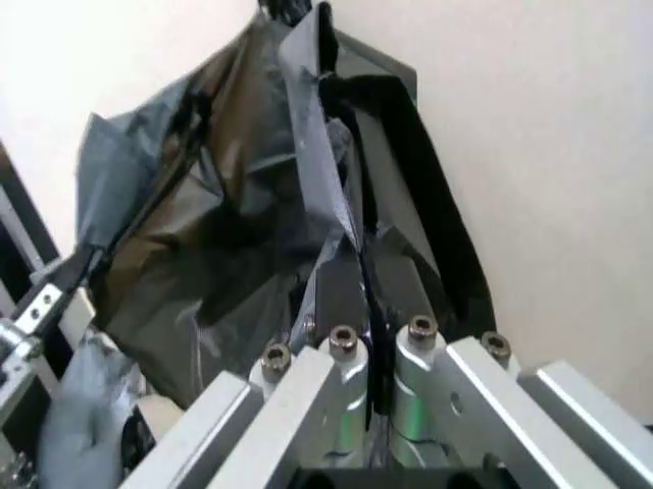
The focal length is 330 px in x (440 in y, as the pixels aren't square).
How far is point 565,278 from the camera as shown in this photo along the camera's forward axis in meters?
0.410

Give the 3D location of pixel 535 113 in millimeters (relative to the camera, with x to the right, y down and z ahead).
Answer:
(239, -112, 369)

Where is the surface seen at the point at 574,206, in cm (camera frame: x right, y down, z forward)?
(29.6, -3.5, 38.4)

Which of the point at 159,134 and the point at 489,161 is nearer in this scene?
the point at 159,134

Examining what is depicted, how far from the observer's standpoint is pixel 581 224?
388 mm

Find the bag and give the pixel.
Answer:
(236,203)

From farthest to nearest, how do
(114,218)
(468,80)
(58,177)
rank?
(58,177) → (468,80) → (114,218)

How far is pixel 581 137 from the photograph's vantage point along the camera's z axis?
363mm

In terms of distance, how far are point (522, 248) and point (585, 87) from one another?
147mm

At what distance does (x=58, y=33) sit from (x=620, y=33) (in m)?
0.744

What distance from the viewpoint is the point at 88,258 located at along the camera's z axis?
0.267 m

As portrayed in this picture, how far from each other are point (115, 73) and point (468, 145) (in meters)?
0.522

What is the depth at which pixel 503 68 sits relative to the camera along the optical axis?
1.200 ft

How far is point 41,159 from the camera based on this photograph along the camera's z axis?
1.984 feet

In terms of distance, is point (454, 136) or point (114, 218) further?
point (454, 136)

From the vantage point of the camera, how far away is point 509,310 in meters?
0.440

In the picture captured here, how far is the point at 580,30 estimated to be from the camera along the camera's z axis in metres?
0.337

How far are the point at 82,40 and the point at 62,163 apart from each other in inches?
7.19
